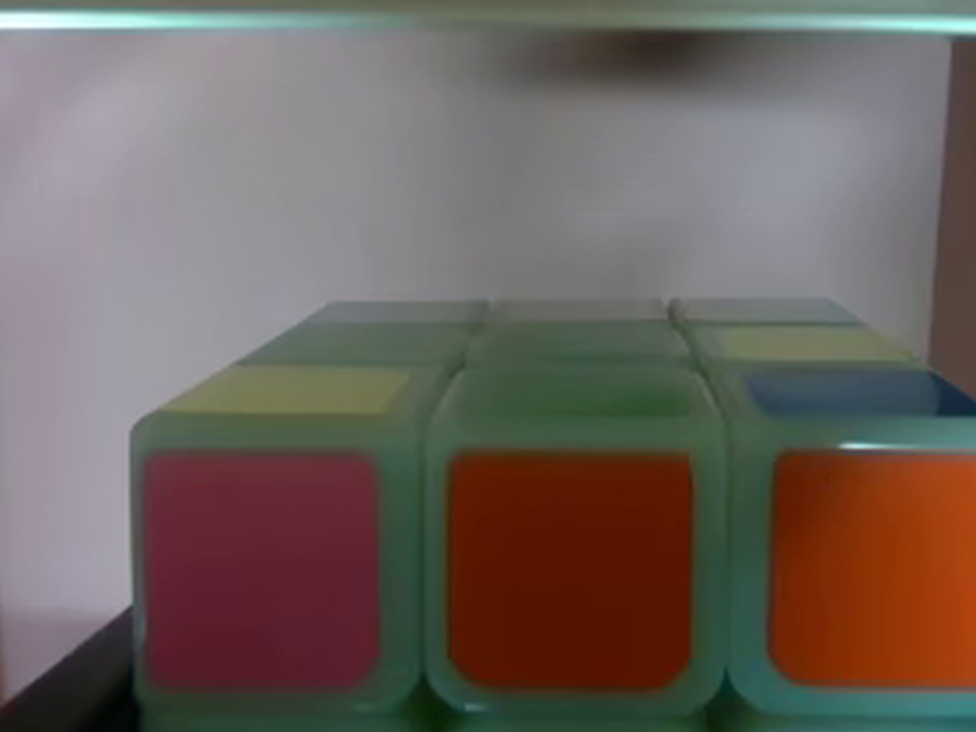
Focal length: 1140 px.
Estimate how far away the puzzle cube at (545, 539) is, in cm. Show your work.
Real size ~ 1.8 cm
Edge pixels: (428, 539), (722, 539)
Apparent size = 722 - 428 = 294 px
Distance from the camera = focal length * real size / apparent size = 1140 * 1.8 / 294 = 7.0 cm
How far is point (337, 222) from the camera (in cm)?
21.2
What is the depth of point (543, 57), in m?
0.203
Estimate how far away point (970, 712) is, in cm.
7.0
